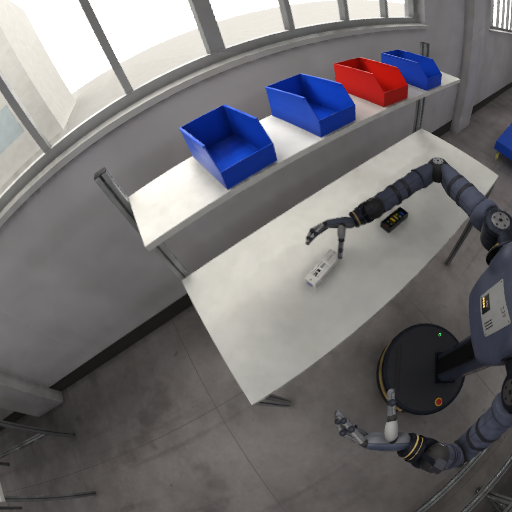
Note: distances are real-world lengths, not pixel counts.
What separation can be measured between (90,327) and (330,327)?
5.321 feet

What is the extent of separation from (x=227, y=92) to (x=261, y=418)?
1.839m

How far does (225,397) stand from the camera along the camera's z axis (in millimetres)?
1543

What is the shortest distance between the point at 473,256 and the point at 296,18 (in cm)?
1900.7

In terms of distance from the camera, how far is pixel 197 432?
143.4cm

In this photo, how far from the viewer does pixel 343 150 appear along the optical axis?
69.40 inches

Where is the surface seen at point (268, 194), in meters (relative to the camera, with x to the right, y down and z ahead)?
(0.082, -0.402, 1.671)

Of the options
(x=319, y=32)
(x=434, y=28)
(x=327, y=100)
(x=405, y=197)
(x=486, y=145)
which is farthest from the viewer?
(x=486, y=145)

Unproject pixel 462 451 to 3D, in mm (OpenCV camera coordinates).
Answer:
(576, 546, 413)

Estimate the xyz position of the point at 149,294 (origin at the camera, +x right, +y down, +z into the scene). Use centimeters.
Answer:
(-72.9, 26.4, 167.1)

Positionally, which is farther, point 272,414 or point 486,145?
point 486,145

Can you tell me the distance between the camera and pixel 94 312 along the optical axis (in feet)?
4.863

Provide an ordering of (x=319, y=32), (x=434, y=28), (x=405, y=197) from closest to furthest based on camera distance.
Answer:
(x=405, y=197) → (x=319, y=32) → (x=434, y=28)

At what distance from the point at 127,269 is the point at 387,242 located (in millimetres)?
1382

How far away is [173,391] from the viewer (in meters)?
1.632

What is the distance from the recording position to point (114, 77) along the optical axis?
560.43 inches

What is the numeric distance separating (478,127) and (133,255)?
445.2 centimetres

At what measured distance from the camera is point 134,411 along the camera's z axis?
1.585 m

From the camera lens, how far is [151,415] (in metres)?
1.550

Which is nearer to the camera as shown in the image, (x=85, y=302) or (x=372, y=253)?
(x=372, y=253)

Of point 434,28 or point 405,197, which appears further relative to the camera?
point 434,28

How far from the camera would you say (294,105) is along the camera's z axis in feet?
2.112

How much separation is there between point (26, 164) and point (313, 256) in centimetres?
1301.2
